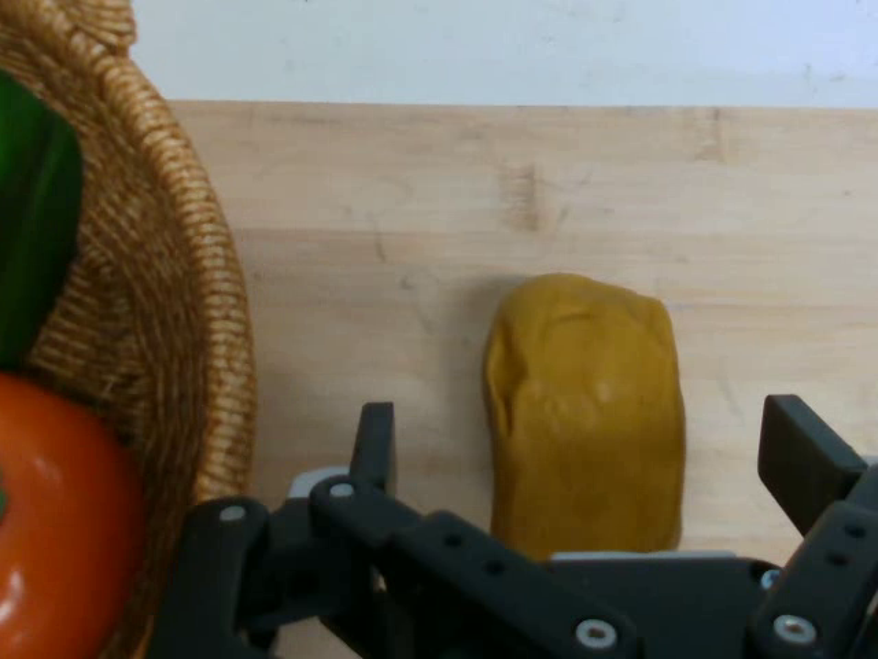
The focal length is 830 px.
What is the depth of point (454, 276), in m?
0.27
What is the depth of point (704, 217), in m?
0.27
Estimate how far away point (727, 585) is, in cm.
11.1
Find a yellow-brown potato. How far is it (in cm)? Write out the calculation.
Position in the image: (583, 398)
Edges: (490, 420), (683, 408)
Size in the image = √((683 - 490)² + (420 - 408)²) = 193 px
Physical size ≈ 5.0 cm
Distance from the camera = focal length · physical size / size in the image = 830 · 5.0 / 193 = 21.5 cm
